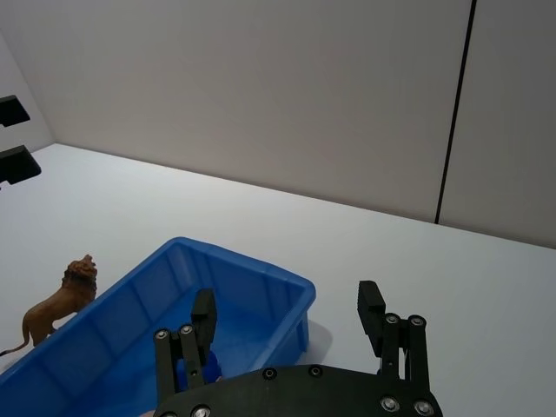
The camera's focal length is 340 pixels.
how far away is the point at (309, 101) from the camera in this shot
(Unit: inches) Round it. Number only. 18
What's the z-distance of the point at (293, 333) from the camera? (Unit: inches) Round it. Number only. 11
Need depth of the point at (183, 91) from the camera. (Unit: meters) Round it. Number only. 0.58
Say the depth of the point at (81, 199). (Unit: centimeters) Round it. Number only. 63
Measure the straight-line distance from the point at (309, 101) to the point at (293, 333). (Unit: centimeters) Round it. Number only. 31
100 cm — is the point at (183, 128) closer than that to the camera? Yes.
